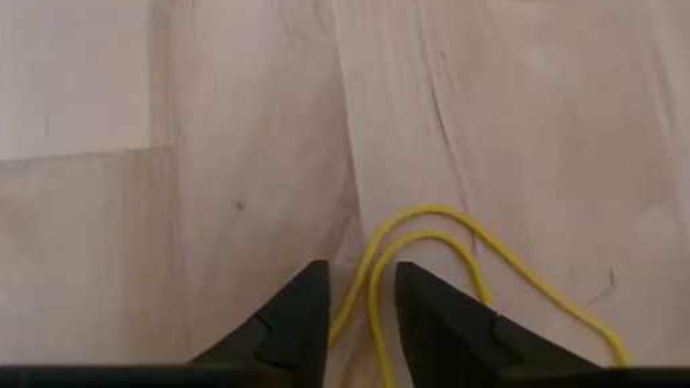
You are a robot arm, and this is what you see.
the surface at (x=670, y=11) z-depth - 5 in
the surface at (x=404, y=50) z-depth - 5 in
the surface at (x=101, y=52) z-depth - 4 in
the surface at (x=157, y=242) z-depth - 4 in
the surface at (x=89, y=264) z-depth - 4 in
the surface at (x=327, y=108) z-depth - 4 in
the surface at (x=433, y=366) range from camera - 3 in
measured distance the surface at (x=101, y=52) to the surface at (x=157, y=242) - 2 in
